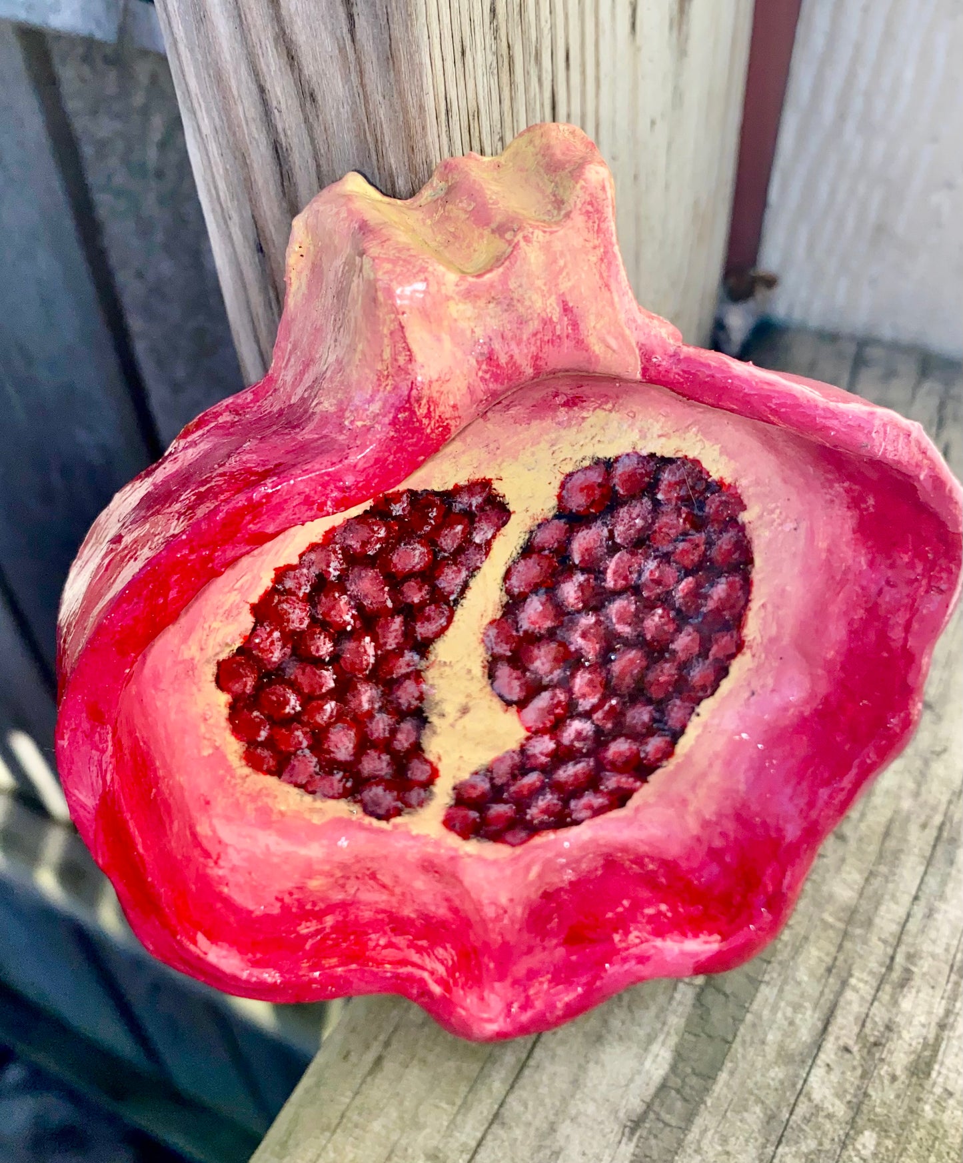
Operator: Guess how far the ceramic pomegranate sculpture near <490, 621> is from the lens. Give it in inches.
Robot: 10.0
Operator: What distance separates the point at <249, 32> from the camera in inches?
Robot: 8.9
Operator: does the point at <506, 116> exceed 20 in in distance from the camera
Answer yes or no.
Robot: no
Operator: Compute the depth of the point at <547, 560> in camera coordinates. Give it in inches.
Robot: 9.7
